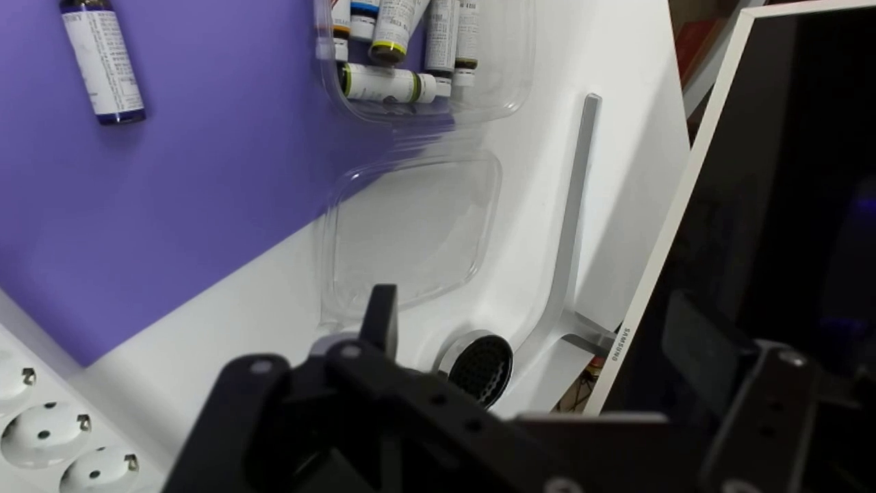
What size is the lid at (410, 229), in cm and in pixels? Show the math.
Actual span ~ 13.3 cm
Edge pixels: (410, 159), (411, 305)
Span in the image = sqrt((411 - 410)**2 + (305 - 159)**2) = 146 px
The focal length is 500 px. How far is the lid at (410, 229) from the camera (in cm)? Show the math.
Depth = focal length * actual span / span in the image = 500 * 13.3 / 146 = 45.5 cm
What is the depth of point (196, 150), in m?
0.32
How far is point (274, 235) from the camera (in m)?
0.36
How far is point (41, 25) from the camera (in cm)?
25.7
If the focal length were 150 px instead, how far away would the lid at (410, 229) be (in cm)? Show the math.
Depth = focal length * actual span / span in the image = 150 * 13.3 / 146 = 13.7 cm
